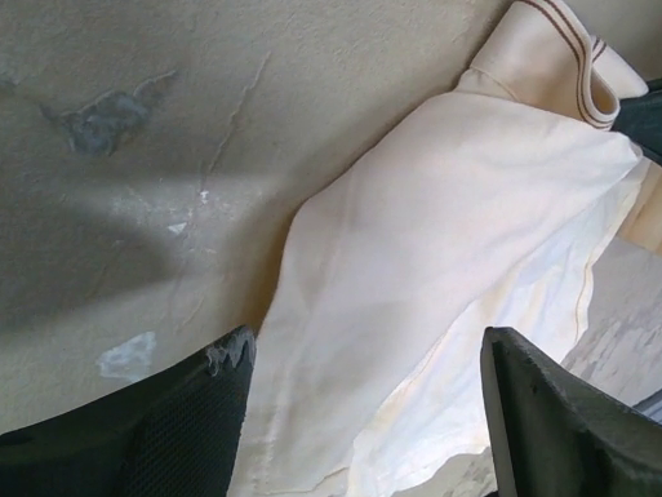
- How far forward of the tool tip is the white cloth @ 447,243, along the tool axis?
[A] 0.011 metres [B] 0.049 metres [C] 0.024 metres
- [B]
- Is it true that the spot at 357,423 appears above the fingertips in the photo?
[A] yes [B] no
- [B]
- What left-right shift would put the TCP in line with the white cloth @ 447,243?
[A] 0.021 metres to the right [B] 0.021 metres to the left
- [A]
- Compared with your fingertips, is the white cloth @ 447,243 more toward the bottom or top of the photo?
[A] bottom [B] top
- [B]
